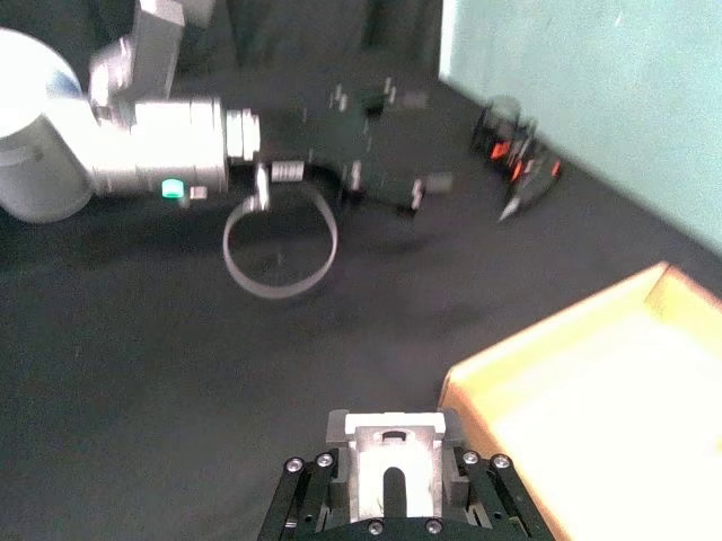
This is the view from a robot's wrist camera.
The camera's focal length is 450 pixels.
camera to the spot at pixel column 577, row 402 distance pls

The camera is 29 centimetres from the spot at pixel column 577, row 402.

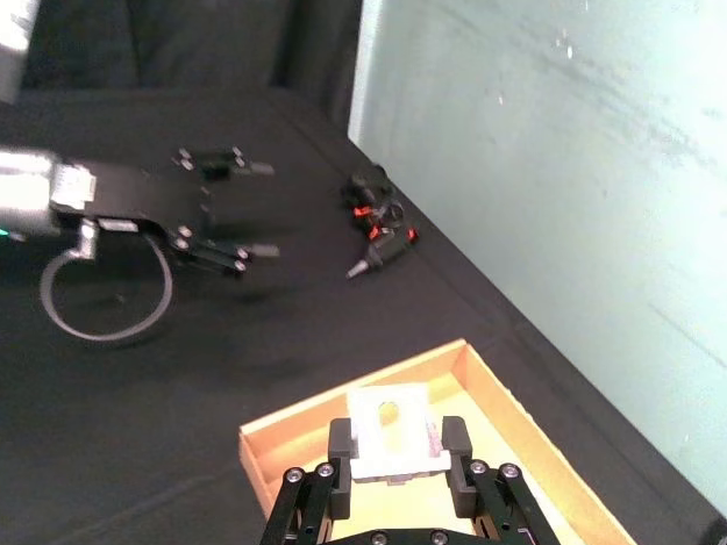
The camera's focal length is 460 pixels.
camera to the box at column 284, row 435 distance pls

The camera is 32 centimetres from the box at column 284, row 435.

